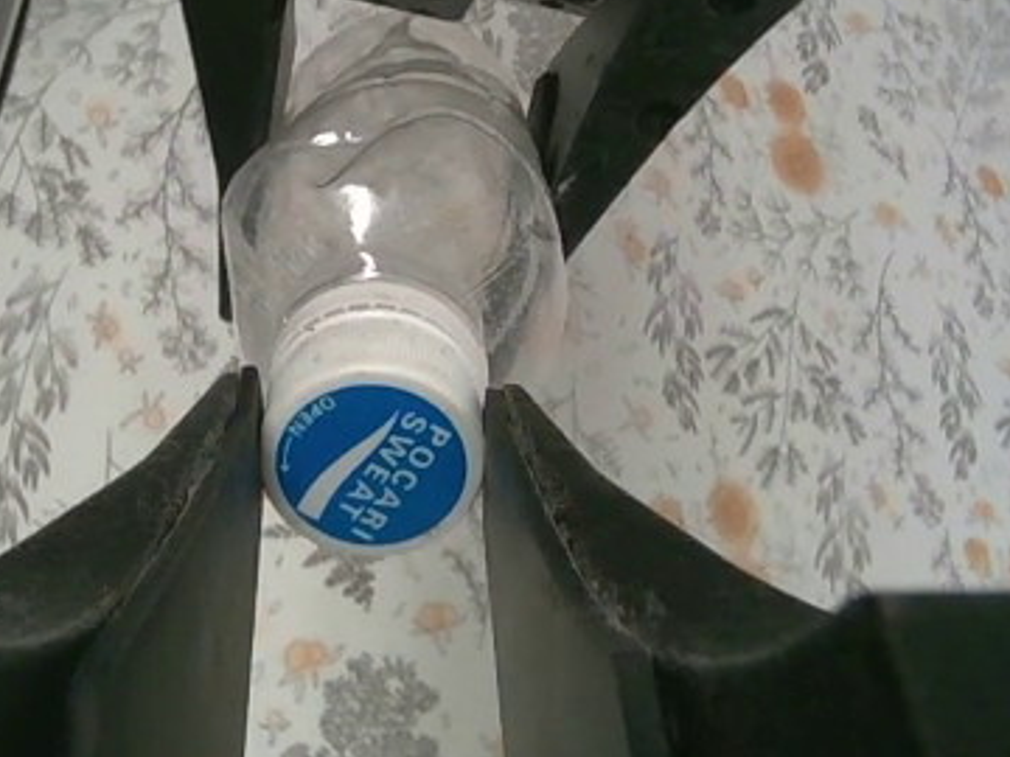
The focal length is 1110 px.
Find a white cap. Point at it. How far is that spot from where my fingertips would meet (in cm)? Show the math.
Where the fingertips would meet: pixel (376, 406), depth ~ 14.9 cm
White cap: pixel (380, 368), depth ~ 13.7 cm
Forward = object depth - fingertip depth = 13.7 - 14.9 = -1.2 cm
Right of the fingertips ~ 0.1 cm
Down from the fingertips ~ -0.6 cm
Distance = sqrt(forward**2 + right**2 + down**2) = sqrt((-1.2)**2 + 0.1**2 + (-0.6)**2) = 1.3 cm
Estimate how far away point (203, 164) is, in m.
0.49
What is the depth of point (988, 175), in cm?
71.4
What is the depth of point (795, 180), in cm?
63.9
